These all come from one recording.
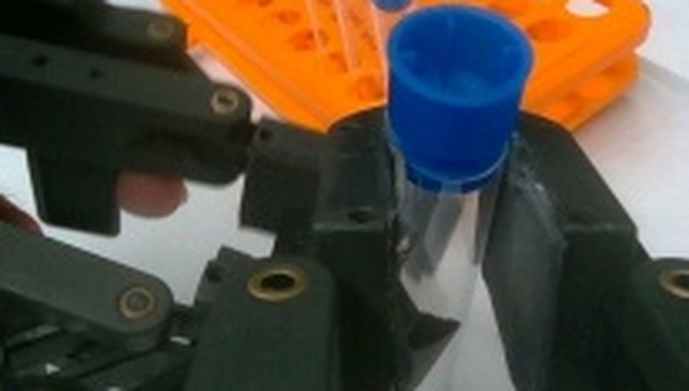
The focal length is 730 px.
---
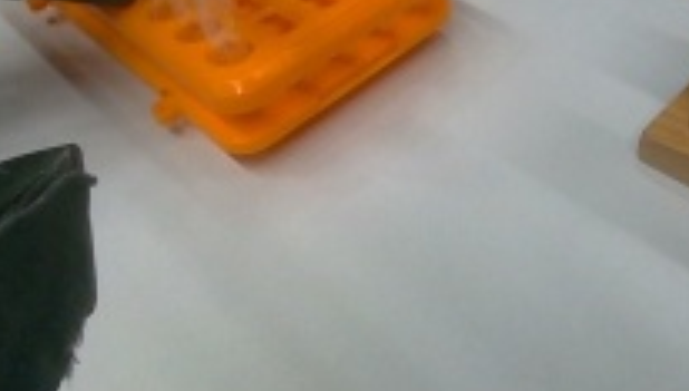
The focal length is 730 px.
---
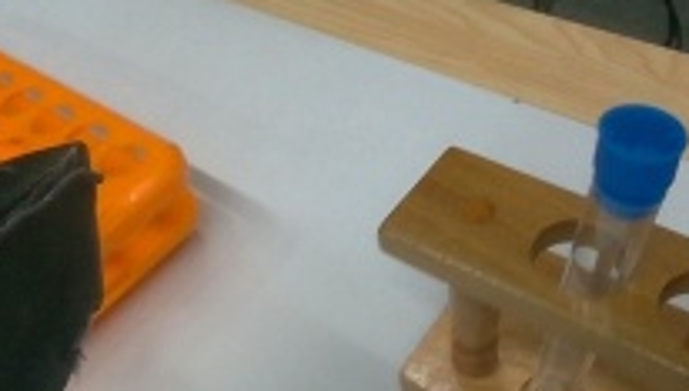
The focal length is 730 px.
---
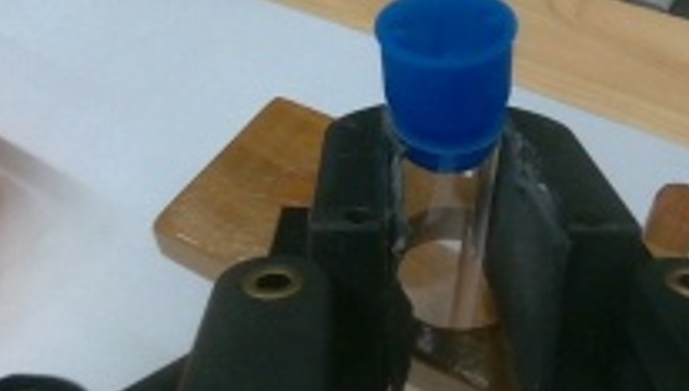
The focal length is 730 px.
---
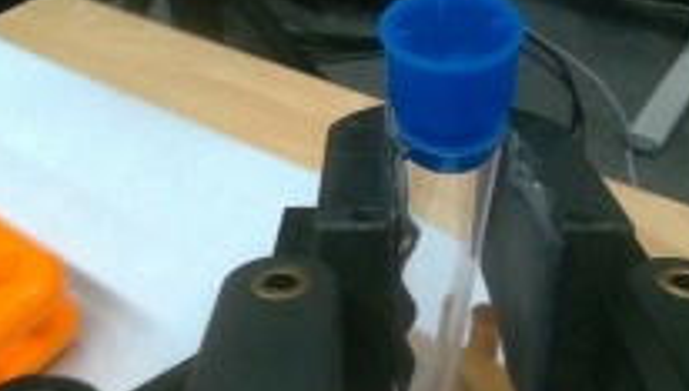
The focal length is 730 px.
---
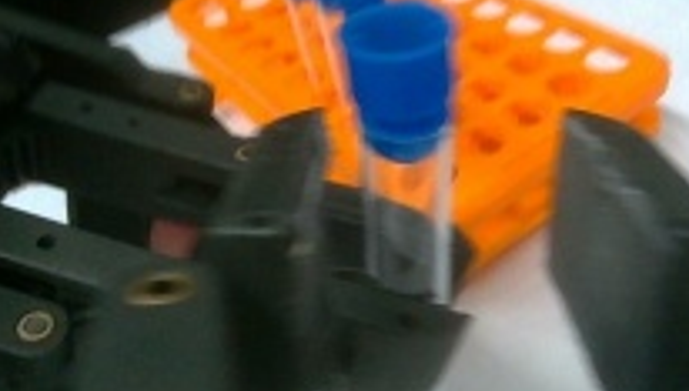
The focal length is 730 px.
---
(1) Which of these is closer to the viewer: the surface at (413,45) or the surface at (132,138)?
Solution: surface at (413,45)
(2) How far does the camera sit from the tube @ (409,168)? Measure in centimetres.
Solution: 10.6
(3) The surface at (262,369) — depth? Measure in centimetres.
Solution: 8.5
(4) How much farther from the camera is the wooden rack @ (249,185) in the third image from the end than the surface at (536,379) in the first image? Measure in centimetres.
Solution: 4.0
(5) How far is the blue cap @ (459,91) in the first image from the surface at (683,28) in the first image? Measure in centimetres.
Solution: 30.3
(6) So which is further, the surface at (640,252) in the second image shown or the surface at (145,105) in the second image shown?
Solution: surface at (145,105) in the second image shown
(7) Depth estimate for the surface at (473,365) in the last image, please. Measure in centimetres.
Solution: 25.1
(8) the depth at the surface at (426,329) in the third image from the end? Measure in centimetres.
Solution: 8.7
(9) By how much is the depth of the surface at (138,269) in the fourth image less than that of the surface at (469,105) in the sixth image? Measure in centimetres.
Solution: 5.8
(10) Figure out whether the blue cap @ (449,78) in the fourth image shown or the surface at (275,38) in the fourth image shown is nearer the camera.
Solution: blue cap @ (449,78) in the fourth image shown
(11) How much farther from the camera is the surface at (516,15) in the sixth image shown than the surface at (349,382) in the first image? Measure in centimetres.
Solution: 22.9
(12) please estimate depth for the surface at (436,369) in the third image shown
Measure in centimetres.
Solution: 22.9
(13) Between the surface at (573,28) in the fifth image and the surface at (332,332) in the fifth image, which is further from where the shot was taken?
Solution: surface at (573,28) in the fifth image
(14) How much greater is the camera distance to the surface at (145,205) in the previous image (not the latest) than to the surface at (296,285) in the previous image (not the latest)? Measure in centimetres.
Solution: 29.5
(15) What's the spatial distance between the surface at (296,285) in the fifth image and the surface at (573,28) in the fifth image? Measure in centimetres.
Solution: 177.9
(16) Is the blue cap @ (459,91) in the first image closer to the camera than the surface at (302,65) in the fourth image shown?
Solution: yes
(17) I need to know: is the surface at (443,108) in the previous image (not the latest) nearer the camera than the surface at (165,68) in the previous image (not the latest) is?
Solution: yes
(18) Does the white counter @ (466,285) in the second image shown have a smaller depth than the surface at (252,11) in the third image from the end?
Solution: yes
